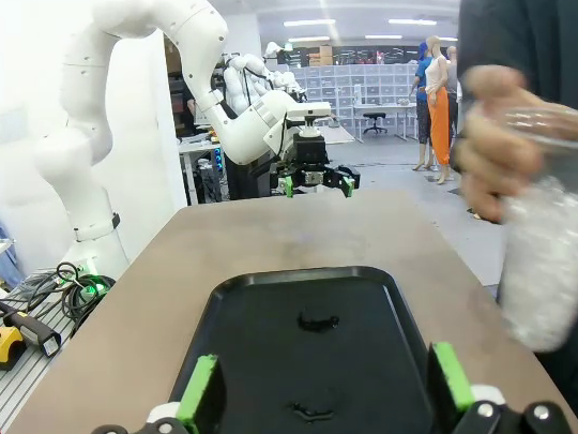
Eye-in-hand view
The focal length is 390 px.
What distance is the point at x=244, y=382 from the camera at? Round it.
0.38 meters
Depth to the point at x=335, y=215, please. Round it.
0.83 meters
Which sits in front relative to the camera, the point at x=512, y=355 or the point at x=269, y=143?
the point at x=512, y=355
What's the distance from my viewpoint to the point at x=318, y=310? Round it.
0.49 meters
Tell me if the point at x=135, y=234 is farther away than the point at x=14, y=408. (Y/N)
Y
